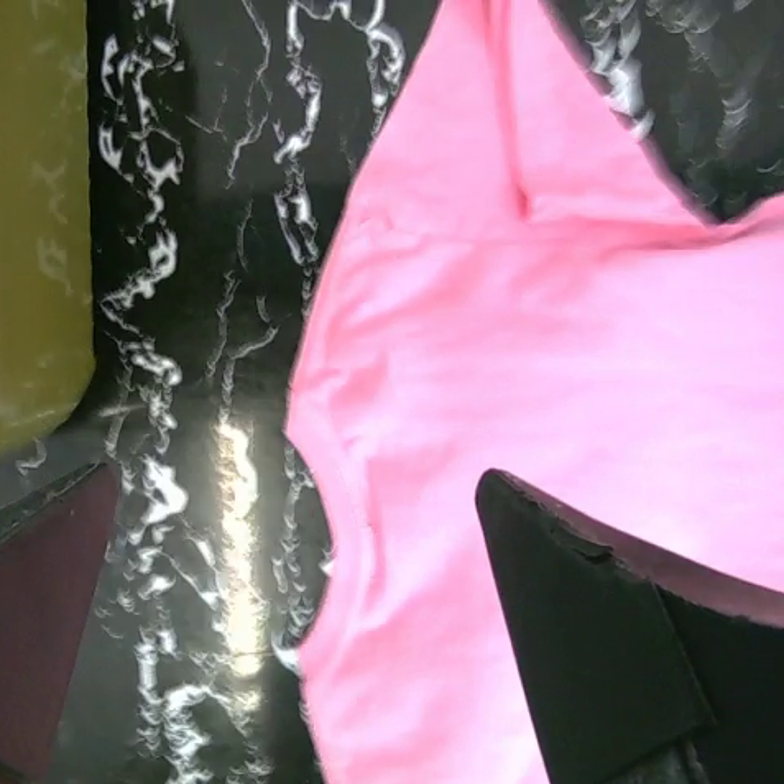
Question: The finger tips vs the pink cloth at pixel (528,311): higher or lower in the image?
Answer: lower

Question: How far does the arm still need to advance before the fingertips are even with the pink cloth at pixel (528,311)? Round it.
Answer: 21 centimeters

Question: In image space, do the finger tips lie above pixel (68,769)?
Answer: yes

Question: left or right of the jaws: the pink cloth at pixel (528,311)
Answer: right

